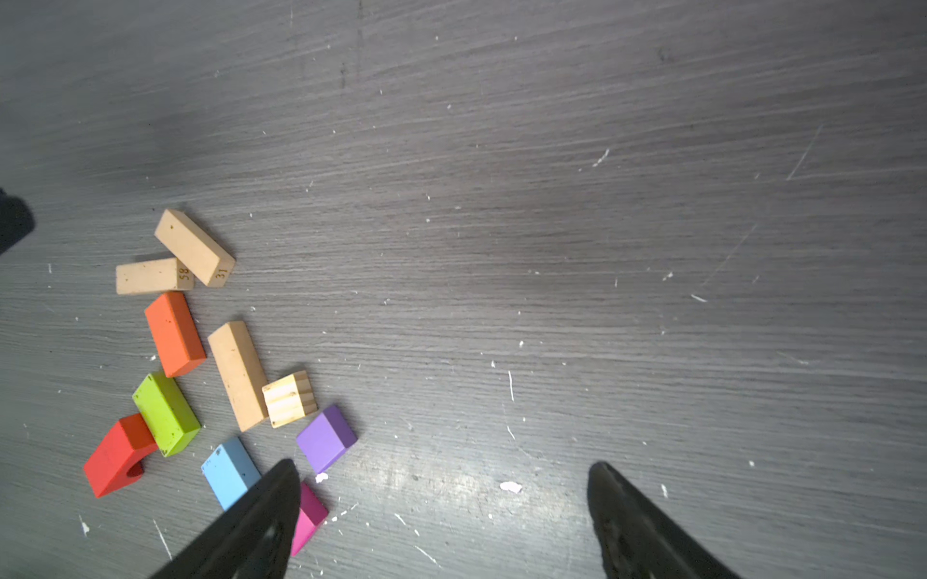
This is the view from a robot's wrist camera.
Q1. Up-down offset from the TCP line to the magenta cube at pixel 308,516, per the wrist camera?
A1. 14.0 centimeters down

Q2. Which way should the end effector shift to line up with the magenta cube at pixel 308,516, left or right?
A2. left

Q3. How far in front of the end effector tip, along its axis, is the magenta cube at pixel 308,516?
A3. 7.2 centimeters

